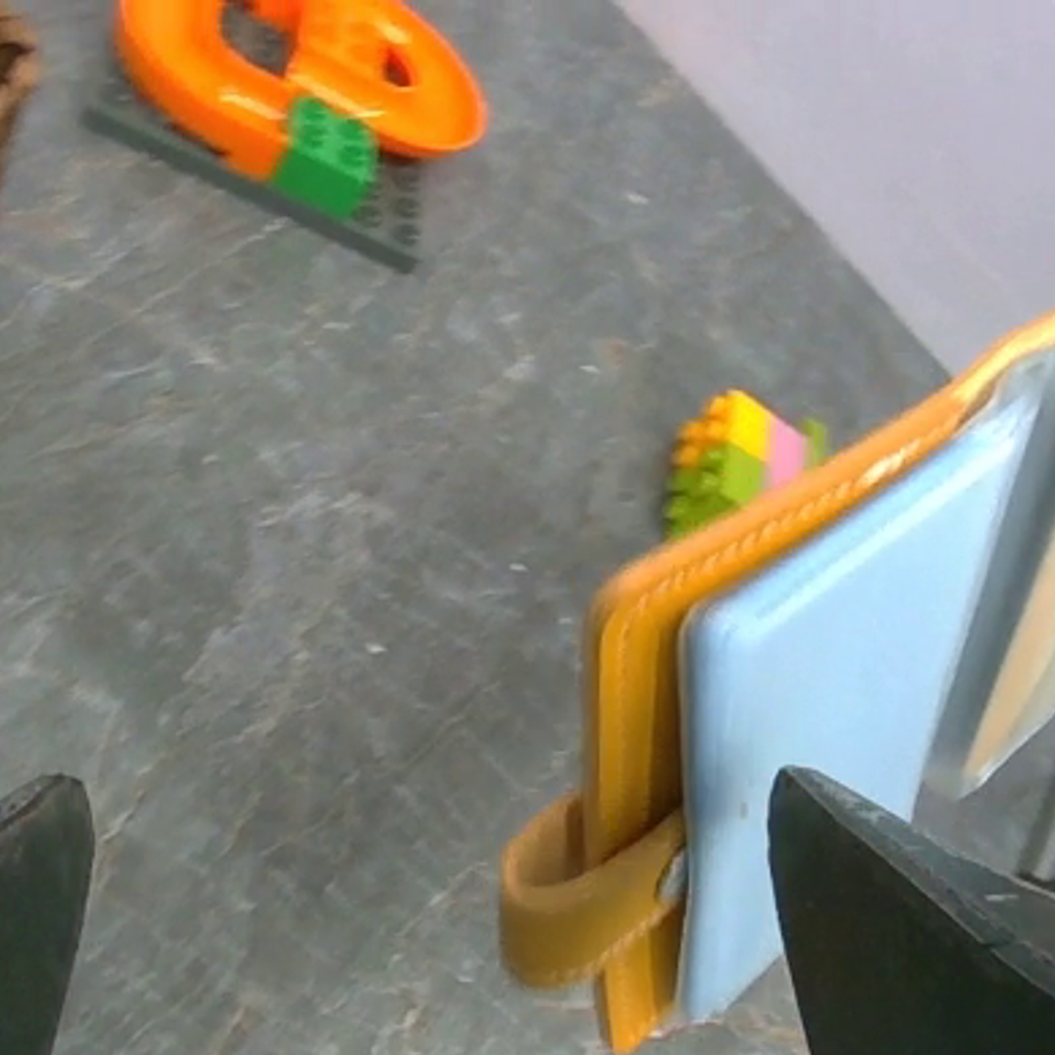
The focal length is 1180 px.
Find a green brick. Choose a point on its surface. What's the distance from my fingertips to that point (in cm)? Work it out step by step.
Where the fingertips would meet: pixel (426, 801), depth: about 14.9 cm
Green brick: pixel (324, 174), depth: about 40.8 cm
Forward = object depth - fingertip depth = 40.8 - 14.9 = 25.9 cm
Right of the fingertips: about -3.9 cm
Down from the fingertips: about -18.6 cm
Distance = sqrt(forward^2 + right^2 + down^2) = sqrt(25.9^2 + (-3.9)^2 + (-18.6)^2) = 32.1 cm
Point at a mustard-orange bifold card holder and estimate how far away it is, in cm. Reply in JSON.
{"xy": [595, 896], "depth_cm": 15.1}
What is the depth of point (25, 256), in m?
0.35
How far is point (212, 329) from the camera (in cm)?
37.8
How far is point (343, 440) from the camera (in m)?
0.38
